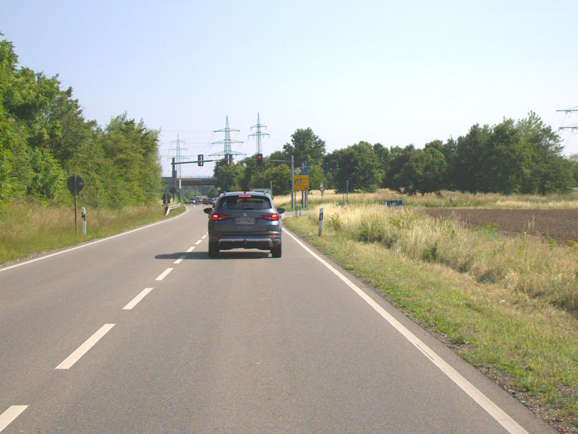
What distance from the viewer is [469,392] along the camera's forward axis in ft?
33.9

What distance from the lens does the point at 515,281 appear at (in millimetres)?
22676

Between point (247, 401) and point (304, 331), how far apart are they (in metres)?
4.92

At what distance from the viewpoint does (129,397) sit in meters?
10.00

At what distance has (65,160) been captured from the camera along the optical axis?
61.5 m

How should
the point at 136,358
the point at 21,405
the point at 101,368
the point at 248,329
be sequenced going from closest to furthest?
the point at 21,405 < the point at 101,368 < the point at 136,358 < the point at 248,329

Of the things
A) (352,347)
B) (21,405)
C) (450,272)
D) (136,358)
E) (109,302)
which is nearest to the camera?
(21,405)

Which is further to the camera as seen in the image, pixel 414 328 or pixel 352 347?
pixel 414 328

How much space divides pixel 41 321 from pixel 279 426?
7.71m

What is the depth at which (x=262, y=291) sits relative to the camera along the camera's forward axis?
67.6 ft

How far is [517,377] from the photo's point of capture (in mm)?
11337

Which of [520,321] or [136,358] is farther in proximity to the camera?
[520,321]

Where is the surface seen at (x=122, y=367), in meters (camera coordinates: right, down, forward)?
(-1.43, 1.29, 11.46)

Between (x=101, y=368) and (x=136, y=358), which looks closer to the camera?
(x=101, y=368)

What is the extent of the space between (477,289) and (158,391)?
38.8 ft

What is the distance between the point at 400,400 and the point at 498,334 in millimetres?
4947

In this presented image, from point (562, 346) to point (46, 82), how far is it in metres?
48.5

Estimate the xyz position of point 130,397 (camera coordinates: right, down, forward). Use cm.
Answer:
(-118, 133, 989)

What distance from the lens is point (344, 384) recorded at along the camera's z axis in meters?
10.8

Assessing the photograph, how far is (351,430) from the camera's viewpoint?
8.48 m

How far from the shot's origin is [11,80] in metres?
48.5

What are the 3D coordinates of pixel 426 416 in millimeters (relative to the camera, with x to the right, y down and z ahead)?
(945, 1367, 9203)

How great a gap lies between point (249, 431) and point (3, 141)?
40861 mm
